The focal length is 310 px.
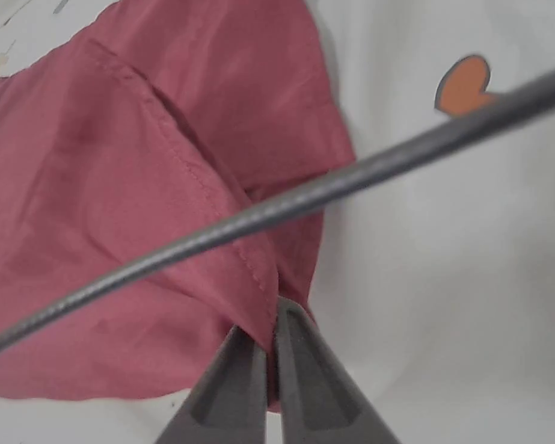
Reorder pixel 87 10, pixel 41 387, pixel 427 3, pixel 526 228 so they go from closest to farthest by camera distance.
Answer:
1. pixel 526 228
2. pixel 427 3
3. pixel 41 387
4. pixel 87 10

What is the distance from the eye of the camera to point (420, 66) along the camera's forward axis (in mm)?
123

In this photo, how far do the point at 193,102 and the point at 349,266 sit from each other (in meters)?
0.104

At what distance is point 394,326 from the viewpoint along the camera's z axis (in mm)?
113

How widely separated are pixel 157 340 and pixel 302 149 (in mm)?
108

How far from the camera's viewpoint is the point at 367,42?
13.3cm

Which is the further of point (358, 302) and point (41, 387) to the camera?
point (41, 387)

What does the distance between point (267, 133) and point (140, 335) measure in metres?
0.112

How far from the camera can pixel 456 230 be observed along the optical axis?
0.358 feet

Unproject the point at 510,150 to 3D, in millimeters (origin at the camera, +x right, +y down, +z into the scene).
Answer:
(93, -24, 104)

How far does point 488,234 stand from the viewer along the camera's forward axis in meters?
0.105

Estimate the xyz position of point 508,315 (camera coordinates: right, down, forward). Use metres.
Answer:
(0.082, 0.038, 0.099)

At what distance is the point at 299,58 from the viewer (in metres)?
0.134

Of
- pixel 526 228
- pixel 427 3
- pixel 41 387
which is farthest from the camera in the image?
pixel 41 387

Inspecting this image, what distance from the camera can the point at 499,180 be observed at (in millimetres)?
105

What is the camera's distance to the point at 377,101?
0.127 metres

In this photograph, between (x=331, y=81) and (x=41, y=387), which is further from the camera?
(x=41, y=387)

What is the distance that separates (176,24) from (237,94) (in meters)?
0.088

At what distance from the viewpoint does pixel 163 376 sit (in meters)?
0.138

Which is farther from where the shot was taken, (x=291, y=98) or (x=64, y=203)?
(x=64, y=203)

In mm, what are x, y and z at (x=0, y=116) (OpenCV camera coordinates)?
(-306, -98, 258)

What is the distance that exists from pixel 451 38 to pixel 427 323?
12.6 cm

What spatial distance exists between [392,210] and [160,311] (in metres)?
0.111
